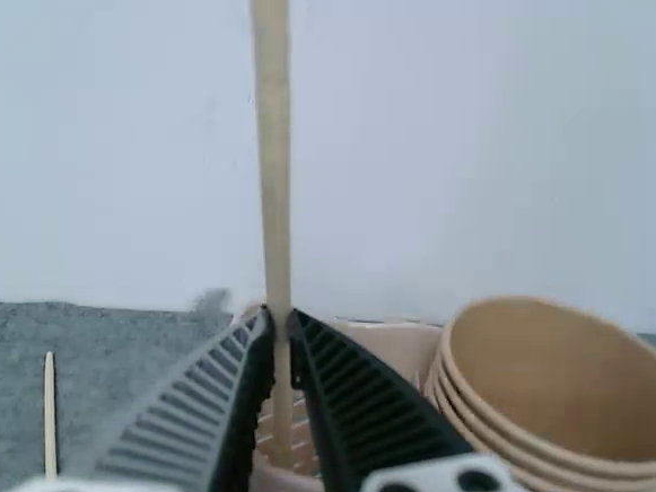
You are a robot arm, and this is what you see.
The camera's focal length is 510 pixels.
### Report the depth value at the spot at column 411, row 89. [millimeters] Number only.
389

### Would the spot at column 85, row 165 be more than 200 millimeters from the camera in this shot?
yes

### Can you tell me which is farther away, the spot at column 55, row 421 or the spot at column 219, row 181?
spot at column 219, row 181

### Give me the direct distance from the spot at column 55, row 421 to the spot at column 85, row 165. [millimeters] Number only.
184

